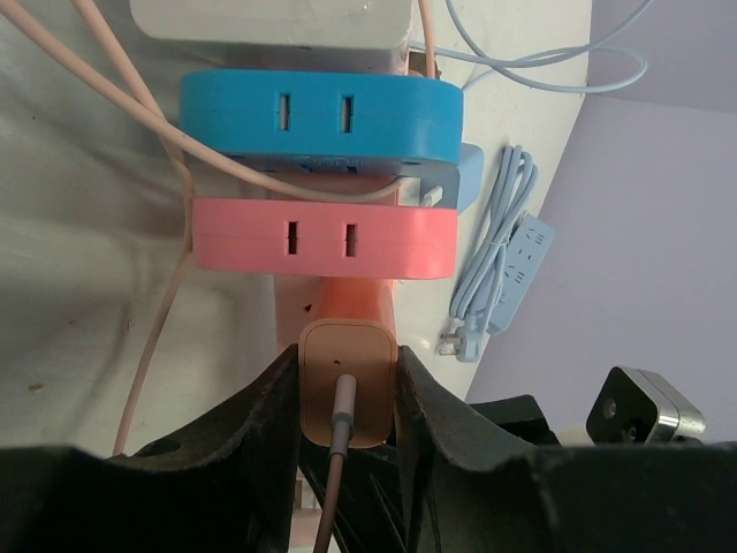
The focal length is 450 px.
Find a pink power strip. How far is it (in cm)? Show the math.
Pixel: (313, 239)
Edges: (193, 233), (455, 244)
Size in pixels = √((455 - 193)² + (244 - 233)²) = 262 px
Actual size ≈ 6.6 cm
Depth = focal length · actual size / size in pixels = 450 · 6.6 / 262 = 11.3 cm
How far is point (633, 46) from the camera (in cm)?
61.4
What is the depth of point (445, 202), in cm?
29.0
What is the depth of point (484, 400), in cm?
71.3
